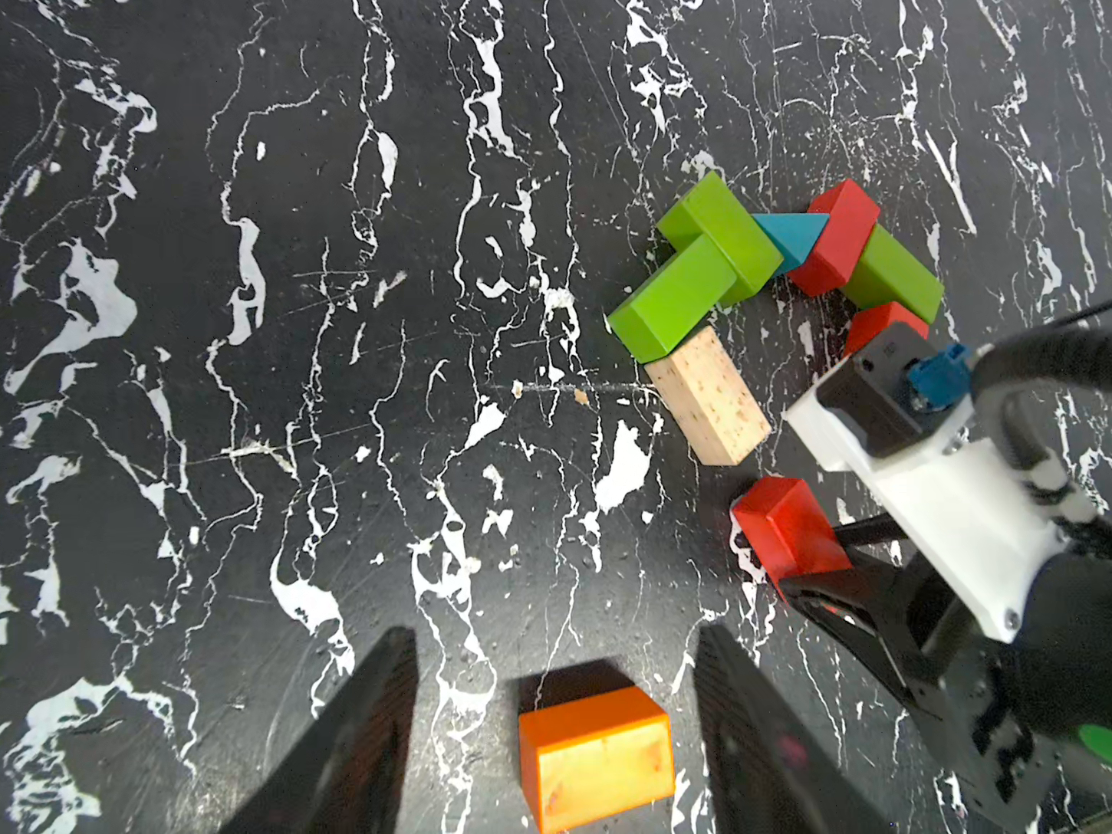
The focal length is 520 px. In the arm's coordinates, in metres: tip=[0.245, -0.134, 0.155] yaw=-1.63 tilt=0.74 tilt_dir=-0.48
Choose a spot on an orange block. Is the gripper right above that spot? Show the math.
Orange block: pixel (599, 743)
Spot straight below the gripper: (447, 553)
Offset right in the picture: about 0.057 m
Offset up in the picture: about -0.066 m
Picture right, in the arm's axes = (cos(yaw), sin(yaw)) = (cos(-1.63), sin(-1.63)) = (-0.059, -0.998)
Picture up, in the arm's axes = (-sin(yaw), cos(yaw)) = (0.998, -0.059)
Move = offset right * picture right + offset up * picture up = 0.057 * (-0.059, -0.998) + (-0.066) * (0.998, -0.059) = (-0.069, -0.053) m
New position = tip + move = (0.245, -0.134) + (-0.069, -0.053) = (0.176, -0.187) m
Distance to move = sqrt((-0.069)^2 + (-0.053)^2) = 0.087 m
Lined up (within 0.02 m)? 0.087 >= 0.02, so no
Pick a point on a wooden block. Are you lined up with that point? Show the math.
Wooden block: pixel (695, 379)
Spot straight below the gripper: (447, 553)
Offset right in the picture: about 0.111 m
Offset up in the picture: about 0.074 m
Picture right, in the arm's axes = (cos(yaw), sin(yaw)) = (cos(-1.63), sin(-1.63)) = (-0.059, -0.998)
Picture up, in the arm's axes = (-sin(yaw), cos(yaw)) = (0.998, -0.059)
Move = offset right * picture right + offset up * picture up = 0.111 * (-0.059, -0.998) + 0.074 * (0.998, -0.059) = (0.067, -0.115) m
New position = tip + move = (0.245, -0.134) + (0.067, -0.115) = (0.312, -0.249) m
Distance to move = sqrt(0.067^2 + (-0.115)^2) = 0.133 m
Lined up (within 0.02 m)? 0.133 >= 0.02, so no
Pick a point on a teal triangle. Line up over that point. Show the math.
Teal triangle: pixel (793, 231)
Spot straight below the gripper: (447, 553)
Offset right in the picture: about 0.175 m
Offset up in the picture: about 0.153 m
Picture right, in the arm's axes = (cos(yaw), sin(yaw)) = (cos(-1.63), sin(-1.63)) = (-0.059, -0.998)
Picture up, in the arm's axes = (-sin(yaw), cos(yaw)) = (0.998, -0.059)
Move = offset right * picture right + offset up * picture up = 0.175 * (-0.059, -0.998) + 0.153 * (0.998, -0.059) = (0.142, -0.184) m
New position = tip + move = (0.245, -0.134) + (0.142, -0.184) = (0.387, -0.318) m
Distance to move = sqrt(0.142^2 + (-0.184)^2) = 0.232 m
Lined up before the move (within 0.02 m)? 0.232 >= 0.02, so no
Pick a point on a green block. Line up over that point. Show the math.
Green block: pixel (711, 215)
Spot straight below the gripper: (447, 553)
Offset right in the picture: about 0.123 m
Offset up in the picture: about 0.154 m
Picture right, in the arm's axes = (cos(yaw), sin(yaw)) = (cos(-1.63), sin(-1.63)) = (-0.059, -0.998)
Picture up, in the arm's axes = (-sin(yaw), cos(yaw)) = (0.998, -0.059)
Move = offset right * picture right + offset up * picture up = 0.123 * (-0.059, -0.998) + 0.154 * (0.998, -0.059) = (0.146, -0.132) m
New position = tip + move = (0.245, -0.134) + (0.146, -0.132) = (0.391, -0.266) m
Distance to move = sqrt(0.146^2 + (-0.132)^2) = 0.197 m
Lined up before the move (within 0.02 m)? 0.197 >= 0.02, so no
